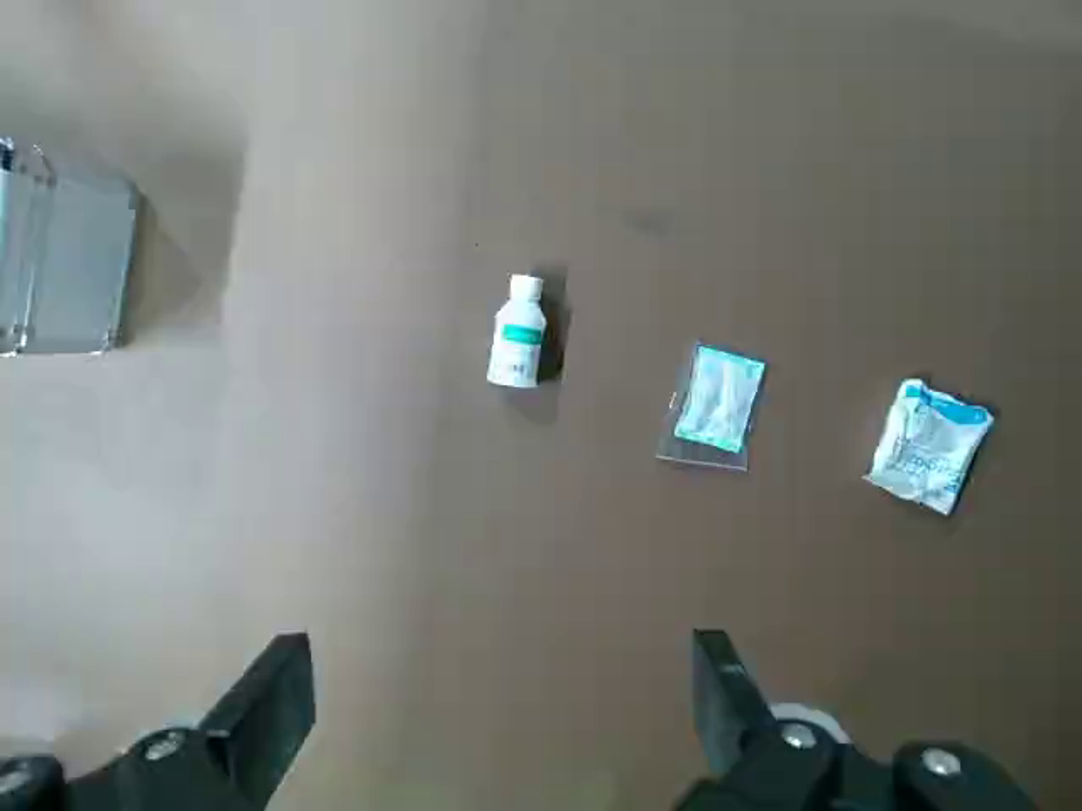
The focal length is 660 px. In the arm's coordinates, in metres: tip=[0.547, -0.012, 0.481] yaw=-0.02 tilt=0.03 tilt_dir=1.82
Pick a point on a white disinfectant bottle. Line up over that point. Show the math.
White disinfectant bottle: at (519, 320)
Spot straight below the gripper: (539, 421)
Error right in the picture ≈ -0.016 m
Error up in the picture ≈ 0.095 m
Picture right, in the arm's axes = (cos(yaw), sin(yaw)) = (cos(-0.02), sin(-0.02)) = (1.000, -0.020)
Picture up, in the arm's axes = (-sin(yaw), cos(yaw)) = (0.020, 1.000)
Move = error right · picture right + error up · picture up = -0.016 · (1.000, -0.020) + 0.095 · (0.020, 1.000) = (-0.014, 0.095) m
Goal = tip + move = (0.547, -0.012) + (-0.014, 0.095) = (0.533, 0.083) m
Length of the move = √((-0.014)² + 0.095²) = 0.096 m
Lined up before moving (within 0.02 m)? 0.096 ≥ 0.02, so no
